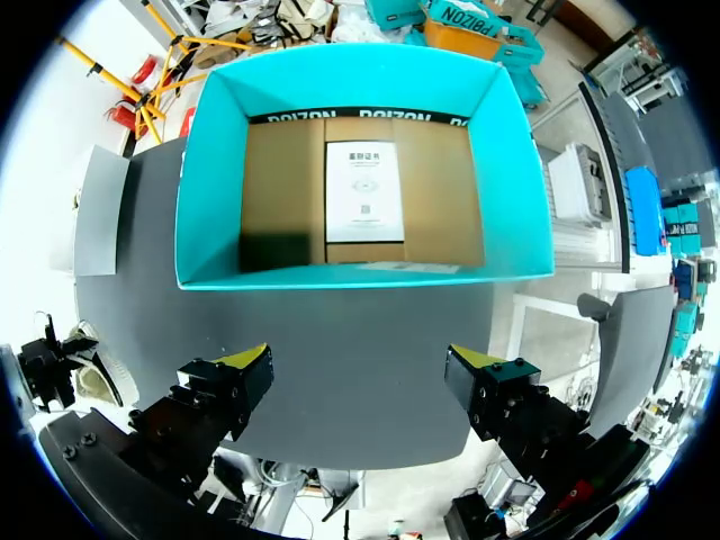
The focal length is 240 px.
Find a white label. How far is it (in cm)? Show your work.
Location: (363, 203)
Edge pixels: (326, 192), (399, 191)
Span in pixels = sqrt((399 - 326)**2 + (192 - 191)**2) = 73 px
True span ~ 11.1 cm
Distance = focal length * true span / span in pixels = 240 * 11.1 / 73 = 36.5 cm
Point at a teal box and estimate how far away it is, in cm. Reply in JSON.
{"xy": [401, 78], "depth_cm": 24.9}
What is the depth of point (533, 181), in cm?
21.4
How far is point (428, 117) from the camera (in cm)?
32.8
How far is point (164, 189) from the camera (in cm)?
34.3
